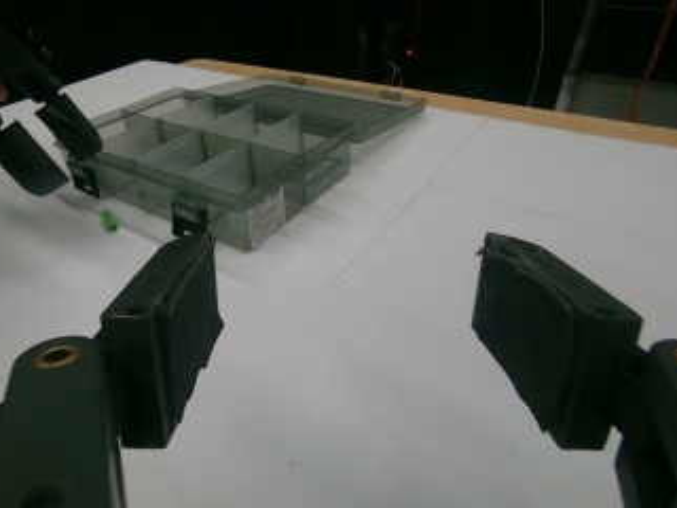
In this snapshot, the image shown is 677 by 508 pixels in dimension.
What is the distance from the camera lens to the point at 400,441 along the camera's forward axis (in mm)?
185

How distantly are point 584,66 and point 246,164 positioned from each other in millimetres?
1563

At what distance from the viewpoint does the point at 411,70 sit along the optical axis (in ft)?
6.240

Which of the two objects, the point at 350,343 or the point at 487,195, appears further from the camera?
the point at 487,195

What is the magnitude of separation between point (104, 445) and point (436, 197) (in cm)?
30.7

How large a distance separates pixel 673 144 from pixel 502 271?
16.87 inches

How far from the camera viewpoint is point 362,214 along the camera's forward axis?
0.319 meters

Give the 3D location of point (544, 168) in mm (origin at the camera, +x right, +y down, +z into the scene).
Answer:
(162, -68, 372)

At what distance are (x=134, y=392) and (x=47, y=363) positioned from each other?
0.54 inches

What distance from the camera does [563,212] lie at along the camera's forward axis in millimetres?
320

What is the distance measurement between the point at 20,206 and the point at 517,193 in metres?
0.370

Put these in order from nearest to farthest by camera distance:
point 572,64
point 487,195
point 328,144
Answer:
point 328,144 < point 487,195 < point 572,64

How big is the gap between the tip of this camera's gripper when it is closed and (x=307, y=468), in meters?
0.099

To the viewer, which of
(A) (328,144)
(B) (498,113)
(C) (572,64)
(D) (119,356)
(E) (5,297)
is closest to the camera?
(D) (119,356)

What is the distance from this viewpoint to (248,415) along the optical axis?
19.2cm

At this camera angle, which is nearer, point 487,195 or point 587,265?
point 587,265

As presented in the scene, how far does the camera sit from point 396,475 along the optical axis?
173mm

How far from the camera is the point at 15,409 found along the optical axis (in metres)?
0.055

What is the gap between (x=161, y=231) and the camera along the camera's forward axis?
11.95 inches

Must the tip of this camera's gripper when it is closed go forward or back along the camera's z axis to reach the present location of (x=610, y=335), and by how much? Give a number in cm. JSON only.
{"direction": "back", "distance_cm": 4.0}

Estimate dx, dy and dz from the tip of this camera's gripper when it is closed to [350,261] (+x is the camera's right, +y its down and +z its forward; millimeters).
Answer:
(5, -2, 164)

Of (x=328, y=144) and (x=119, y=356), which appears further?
(x=328, y=144)

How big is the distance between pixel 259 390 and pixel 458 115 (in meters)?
0.362

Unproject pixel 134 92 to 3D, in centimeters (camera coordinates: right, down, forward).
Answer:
(-24.8, -19.6, 54.1)

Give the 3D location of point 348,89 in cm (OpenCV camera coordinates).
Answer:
(1.0, -18.9, 53.1)

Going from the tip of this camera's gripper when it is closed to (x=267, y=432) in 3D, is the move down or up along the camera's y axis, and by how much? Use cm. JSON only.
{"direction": "down", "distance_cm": 6.7}

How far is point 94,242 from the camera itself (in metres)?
0.295
